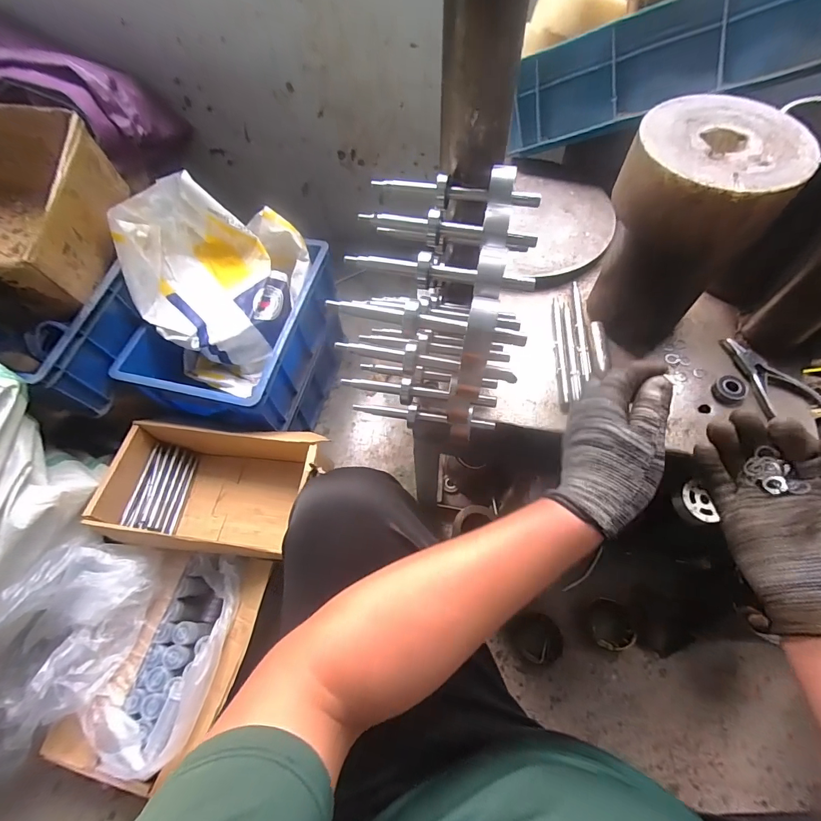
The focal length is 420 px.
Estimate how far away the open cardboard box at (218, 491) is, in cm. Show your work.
Edge pixels: (81, 521), (327, 441)
Physical size ~ 47.4 cm
Size in pixels = sqrt((327 - 81)**2 + (521 - 441)**2) = 259 px
Depth = focal length * physical size / size in pixels = 420 * 47.4 / 259 = 76.9 cm
